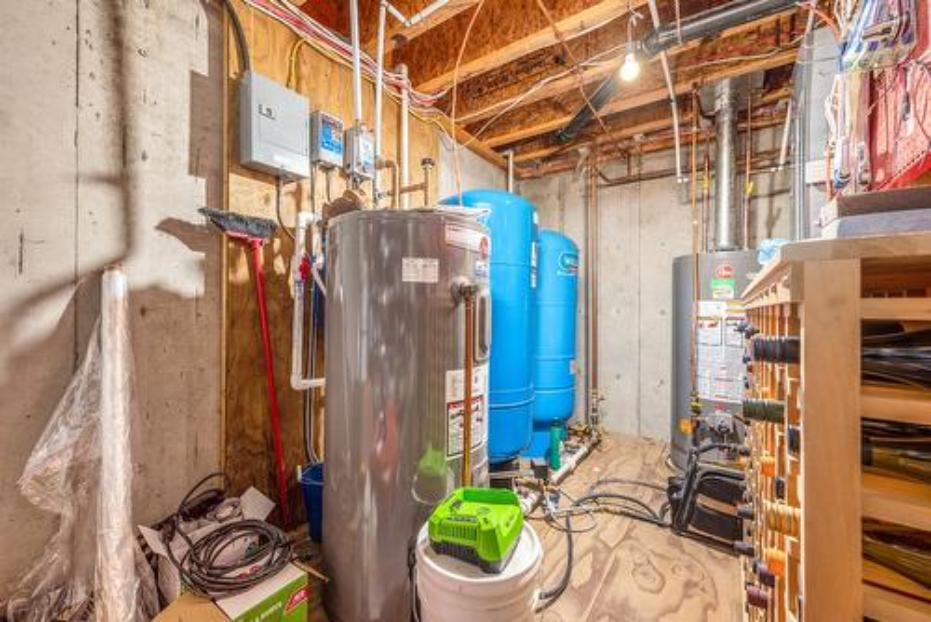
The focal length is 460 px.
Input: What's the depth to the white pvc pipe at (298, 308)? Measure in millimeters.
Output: ~1753 millimeters
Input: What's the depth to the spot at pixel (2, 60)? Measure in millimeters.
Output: ~1271 millimeters
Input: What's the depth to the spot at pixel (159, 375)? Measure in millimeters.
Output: ~1543 millimeters
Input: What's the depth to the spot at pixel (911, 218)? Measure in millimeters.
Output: ~856 millimeters
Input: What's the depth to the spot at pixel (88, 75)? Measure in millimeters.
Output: ~1405 millimeters
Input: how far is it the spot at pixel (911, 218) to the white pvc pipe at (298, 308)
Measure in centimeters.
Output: ~171.8 centimeters
